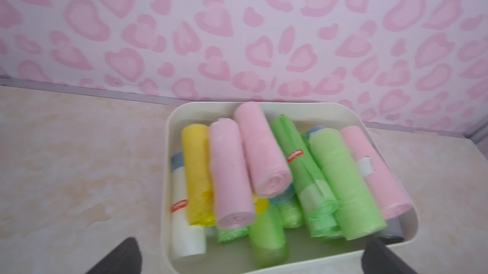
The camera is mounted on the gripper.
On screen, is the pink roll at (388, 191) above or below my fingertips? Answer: Above.
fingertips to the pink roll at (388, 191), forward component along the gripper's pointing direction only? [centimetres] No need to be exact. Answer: Approx. 17cm.
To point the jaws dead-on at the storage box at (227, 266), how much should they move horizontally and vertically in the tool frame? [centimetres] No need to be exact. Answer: Left by 3cm and down by 22cm.
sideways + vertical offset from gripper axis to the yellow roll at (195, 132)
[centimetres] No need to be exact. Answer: Left by 8cm and down by 8cm.
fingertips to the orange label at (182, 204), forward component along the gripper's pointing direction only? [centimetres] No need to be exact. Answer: Approx. 17cm.
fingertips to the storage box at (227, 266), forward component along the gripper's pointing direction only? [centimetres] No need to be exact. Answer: Approx. 13cm.
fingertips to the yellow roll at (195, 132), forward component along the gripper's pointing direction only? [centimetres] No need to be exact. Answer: Approx. 24cm.
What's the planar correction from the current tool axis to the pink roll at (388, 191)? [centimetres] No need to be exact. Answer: Right by 18cm and down by 13cm.
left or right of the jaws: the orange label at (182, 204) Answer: Left.
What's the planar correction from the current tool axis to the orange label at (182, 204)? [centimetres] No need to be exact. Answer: Left by 9cm and down by 15cm.
